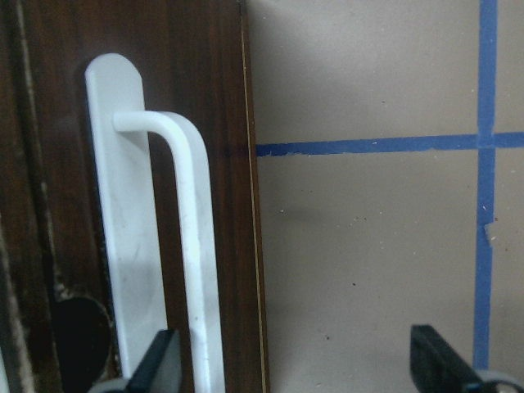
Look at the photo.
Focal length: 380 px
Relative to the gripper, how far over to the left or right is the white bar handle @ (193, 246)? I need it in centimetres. 4 centimetres left.
